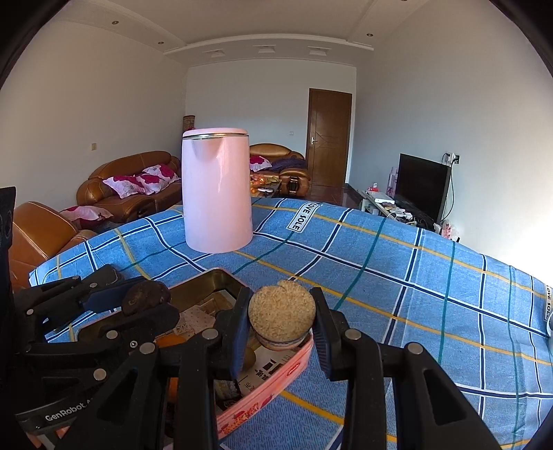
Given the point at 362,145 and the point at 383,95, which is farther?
the point at 362,145

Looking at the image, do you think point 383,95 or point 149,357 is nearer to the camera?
point 149,357

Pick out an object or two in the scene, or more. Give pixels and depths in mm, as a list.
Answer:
- checked bench (380,270): 321 mm

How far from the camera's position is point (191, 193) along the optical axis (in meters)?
0.339

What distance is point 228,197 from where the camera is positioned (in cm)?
34.7

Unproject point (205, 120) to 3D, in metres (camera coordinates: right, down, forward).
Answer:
(-1.527, -2.438, 3.744)

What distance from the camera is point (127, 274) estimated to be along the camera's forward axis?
0.289m

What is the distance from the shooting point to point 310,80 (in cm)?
337.2

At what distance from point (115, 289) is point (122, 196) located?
7.217 ft

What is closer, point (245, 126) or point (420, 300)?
point (420, 300)

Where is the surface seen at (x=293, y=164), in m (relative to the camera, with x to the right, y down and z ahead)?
(0.241, -1.243, 3.448)

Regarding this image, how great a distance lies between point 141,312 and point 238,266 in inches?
9.26

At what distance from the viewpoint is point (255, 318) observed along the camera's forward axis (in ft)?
0.320

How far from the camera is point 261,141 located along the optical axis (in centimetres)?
393.2

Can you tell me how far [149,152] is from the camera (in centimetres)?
263.8

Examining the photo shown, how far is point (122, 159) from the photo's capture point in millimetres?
2047

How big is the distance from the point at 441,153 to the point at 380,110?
1.638 meters

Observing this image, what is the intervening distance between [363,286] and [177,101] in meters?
4.676
